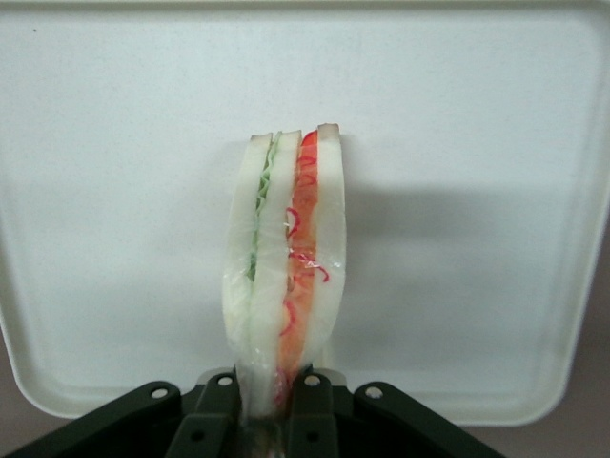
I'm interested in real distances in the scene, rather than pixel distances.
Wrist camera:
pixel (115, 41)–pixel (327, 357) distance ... 0.23 m.
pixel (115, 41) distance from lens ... 0.20 m.
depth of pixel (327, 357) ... 0.26 m.
